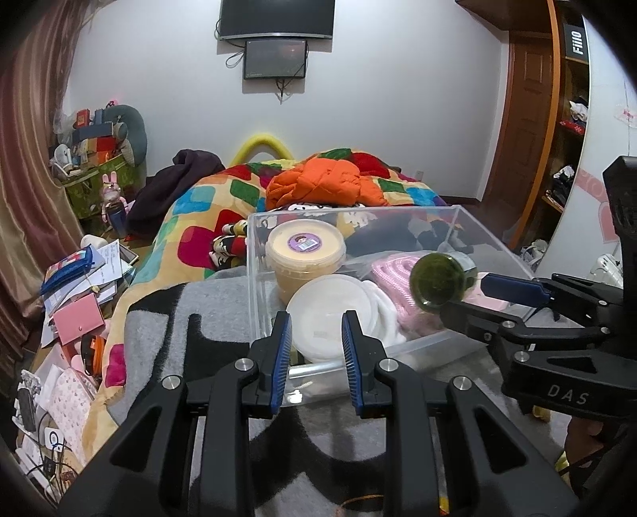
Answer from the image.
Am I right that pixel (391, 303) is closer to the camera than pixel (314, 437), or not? no
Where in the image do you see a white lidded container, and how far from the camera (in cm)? (330, 314), 16.0 centimeters
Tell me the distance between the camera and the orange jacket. The orange jacket sits about 45.4 centimeters away.
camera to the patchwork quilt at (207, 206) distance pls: The camera is 67.0 centimeters from the patchwork quilt at (207, 206).
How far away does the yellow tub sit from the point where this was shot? It's roughly 19.8 centimeters from the lens.
